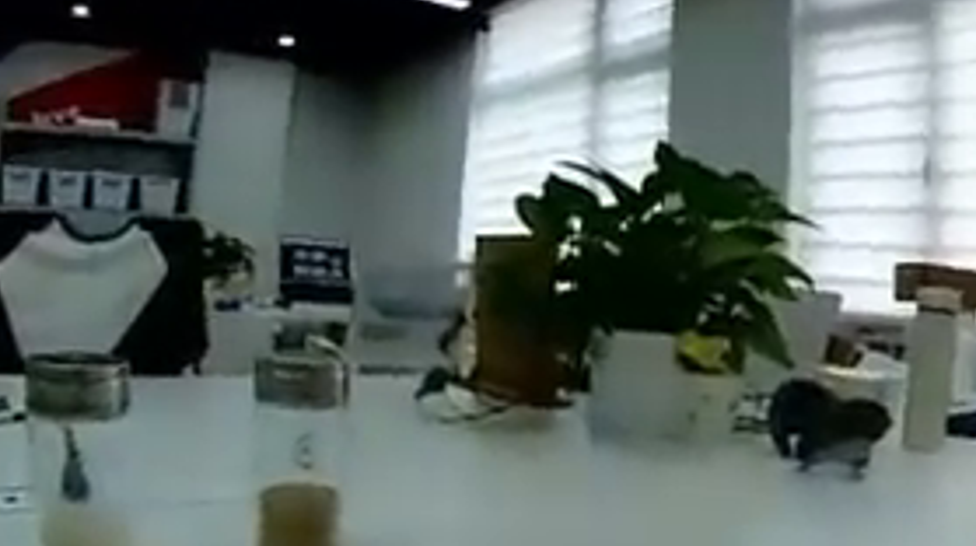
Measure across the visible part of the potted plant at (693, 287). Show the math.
True size ~ 34.7 cm
Endpoints: (530, 307), (808, 274)
Size in the image = sqrt((808 - 530)**2 + (307 - 274)**2) = 280 px
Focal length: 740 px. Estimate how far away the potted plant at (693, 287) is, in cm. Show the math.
Depth = focal length * true size / size in the image = 740 * 34.7 / 280 = 91.7 cm
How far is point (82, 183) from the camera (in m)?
4.073
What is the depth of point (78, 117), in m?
4.122
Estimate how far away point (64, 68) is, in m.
4.093
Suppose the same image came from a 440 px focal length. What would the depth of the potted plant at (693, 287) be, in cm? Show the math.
Depth = focal length * true size / size in the image = 440 * 34.7 / 280 = 54.5 cm
